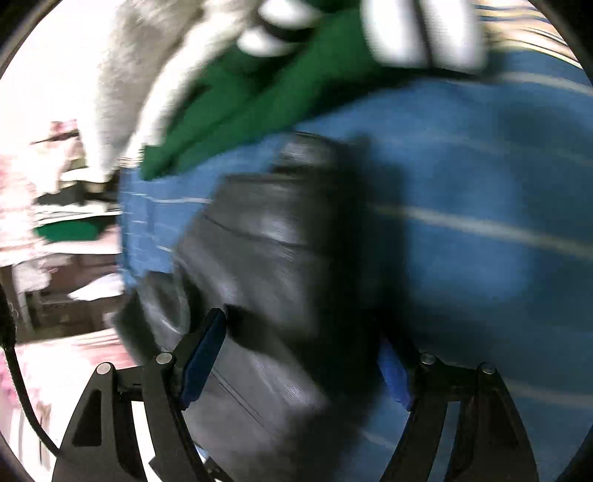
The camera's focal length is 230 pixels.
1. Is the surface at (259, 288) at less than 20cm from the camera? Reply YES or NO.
YES.
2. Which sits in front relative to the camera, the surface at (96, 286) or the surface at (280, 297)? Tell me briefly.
Should be the surface at (280, 297).
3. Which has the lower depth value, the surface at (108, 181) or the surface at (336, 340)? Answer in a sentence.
It's the surface at (336, 340).
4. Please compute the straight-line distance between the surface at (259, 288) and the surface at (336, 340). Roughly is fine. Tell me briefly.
Approximately 4cm.
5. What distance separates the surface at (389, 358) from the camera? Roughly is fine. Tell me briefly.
Around 7cm.
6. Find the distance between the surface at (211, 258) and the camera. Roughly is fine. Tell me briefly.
Somewhere near 12cm.
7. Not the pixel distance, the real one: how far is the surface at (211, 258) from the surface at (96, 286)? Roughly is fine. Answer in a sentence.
It comes to 227cm.
